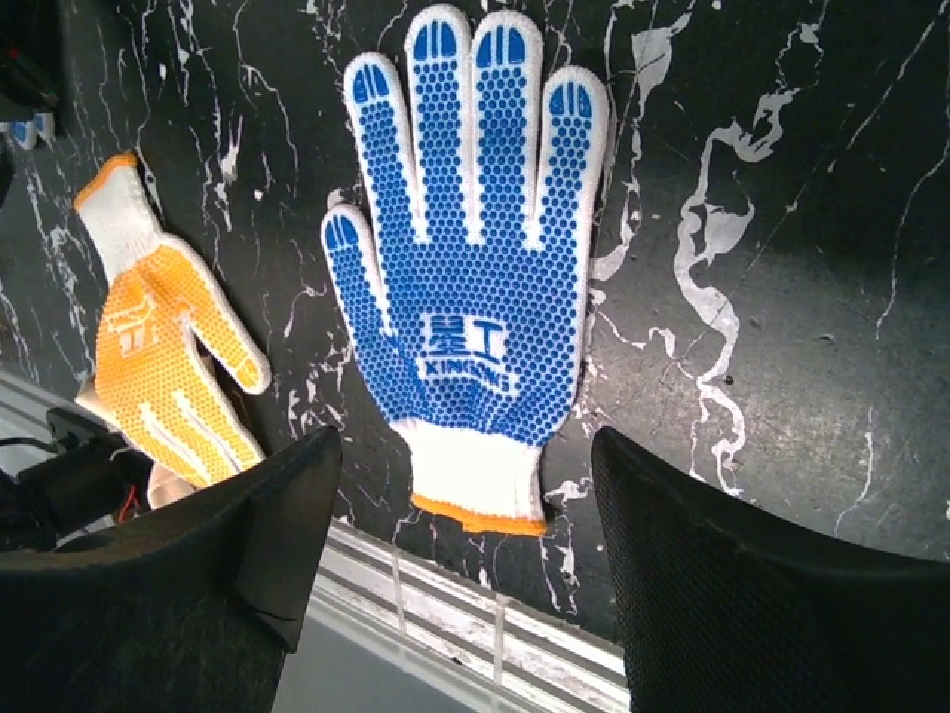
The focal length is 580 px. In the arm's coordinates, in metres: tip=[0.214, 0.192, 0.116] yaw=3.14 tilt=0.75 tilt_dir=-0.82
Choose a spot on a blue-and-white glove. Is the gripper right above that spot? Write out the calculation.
Blue-and-white glove: pixel (463, 297)
Going straight down, the gripper lands at: (610, 339)
Offset right in the image ≈ -0.066 m
Offset up in the image ≈ 0.010 m
Image right, in the arm's axes = (cos(yaw), sin(yaw)) = (cos(3.14), sin(3.14)) = (-1.000, 0.002)
Image up, in the arm's axes = (-sin(yaw), cos(yaw)) = (-0.002, -1.000)
Move = offset right × image right + offset up × image up = -0.066 × (-1.000, 0.002) + 0.010 × (-0.002, -1.000) = (0.066, -0.010) m
New position = tip + move = (0.214, 0.192) + (0.066, -0.010) = (0.280, 0.182) m
Length of the move = √(0.066² + (-0.010)²) = 0.067 m
Lined up (within 0.02 m)? 0.067 ≥ 0.02, so no
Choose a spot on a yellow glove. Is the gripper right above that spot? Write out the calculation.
Yellow glove: pixel (164, 394)
Going straight down, the gripper lands at: (610, 339)
Offset right in the image ≈ -0.278 m
Offset up in the image ≈ -0.074 m
Image right, in the arm's axes = (cos(yaw), sin(yaw)) = (cos(3.14), sin(3.14)) = (-1.000, 0.002)
Image up, in the arm's axes = (-sin(yaw), cos(yaw)) = (-0.002, -1.000)
Move = offset right × image right + offset up × image up = -0.278 × (-1.000, 0.002) + (-0.074) × (-0.002, -1.000) = (0.278, 0.073) m
New position = tip + move = (0.214, 0.192) + (0.278, 0.073) = (0.492, 0.265) m
Length of the move = √(0.278² + 0.073²) = 0.287 m
Lined up (within 0.02 m)? 0.287 ≥ 0.02, so no
